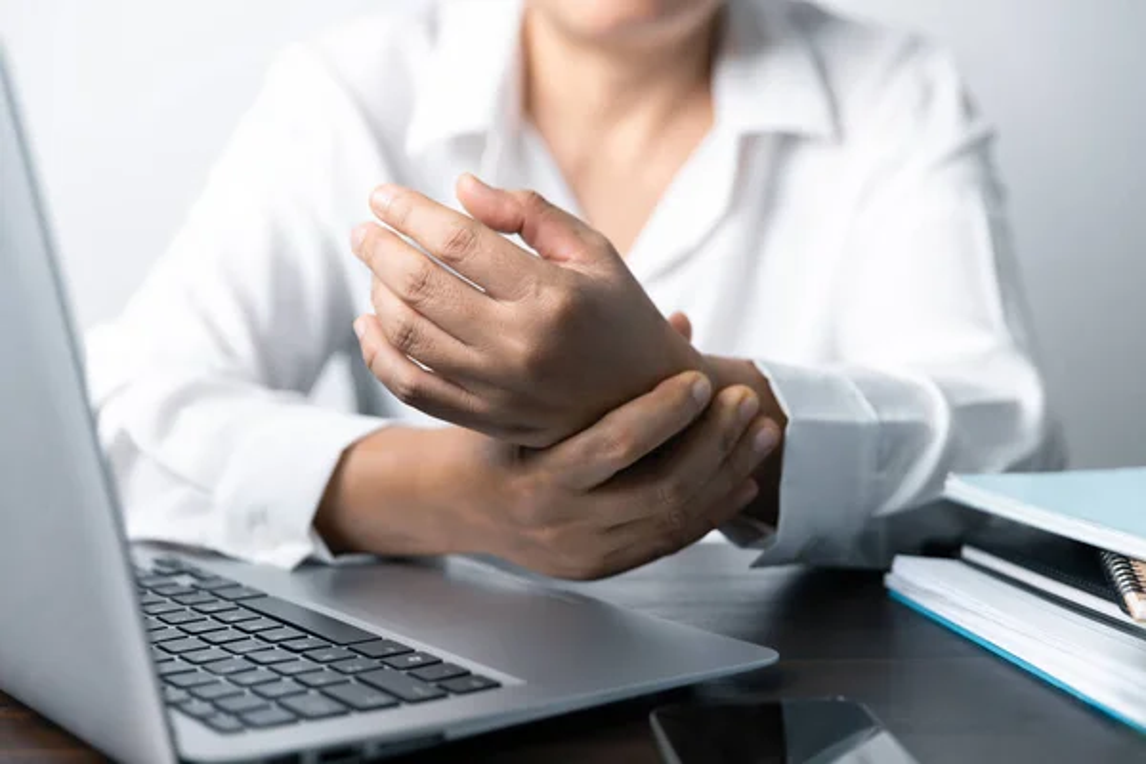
(1) Hey, which is nearer the camera, the laptop key at pixel (310, 621) or the shirt cuff at pixel (818, 468)?
A) the shirt cuff
B) the laptop key
Solution: B)
(2) Say the depth of the laptop keyboard.
A) 75.2 cm
B) 204.1 cm
C) 123.9 cm
D) 45.7 cm
Solution: A)
